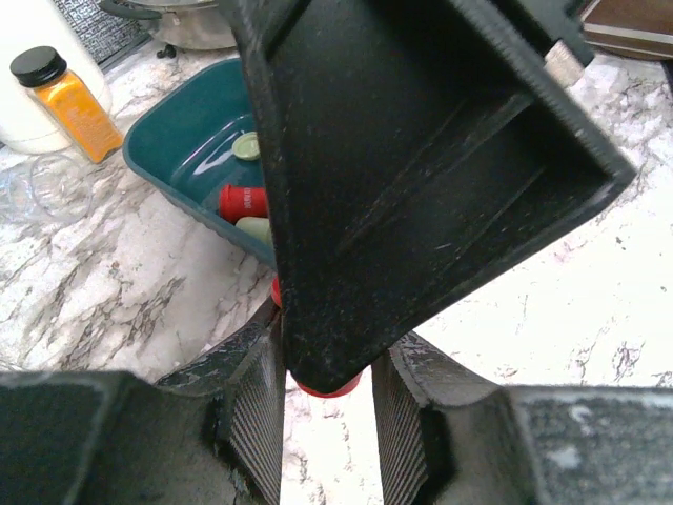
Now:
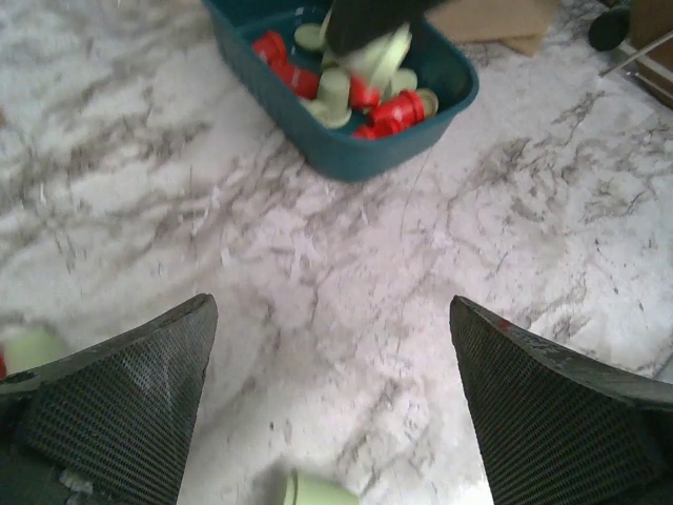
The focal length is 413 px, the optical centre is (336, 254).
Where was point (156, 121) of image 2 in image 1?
[130, 296]
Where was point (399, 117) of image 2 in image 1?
hidden
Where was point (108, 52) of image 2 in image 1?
[68, 243]
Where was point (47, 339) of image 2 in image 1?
out of view
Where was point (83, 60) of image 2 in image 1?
[47, 261]
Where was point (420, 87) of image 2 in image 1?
hidden
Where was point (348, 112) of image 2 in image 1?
hidden
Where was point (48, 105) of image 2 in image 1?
[27, 321]
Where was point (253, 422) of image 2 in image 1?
out of view
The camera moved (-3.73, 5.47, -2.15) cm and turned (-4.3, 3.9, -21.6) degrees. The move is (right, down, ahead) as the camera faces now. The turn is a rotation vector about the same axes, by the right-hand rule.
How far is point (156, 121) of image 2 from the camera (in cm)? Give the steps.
Match in image 1: (130, 296)
Lens distortion: small
Corrected for the turn = (130, 296) rotated by (4.3, -3.9, 21.6) degrees = (98, 179)
Disparity in x = 98 - 156 = -58 px
Pixels from centre = 98 - 336 = -238 px
Depth = (focal length * move right - pixels from centre * move ahead) / disparity = (413 * (-3.73) - (-238) * (-2.15)) / (-58) = (-1540.49 - 511.7) / (-58) = -2052.19 / (-58) = 35.4 cm
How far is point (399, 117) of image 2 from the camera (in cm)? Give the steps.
Match in image 1: hidden, so can't triangulate
Depth by eye ≈ 35.6 cm
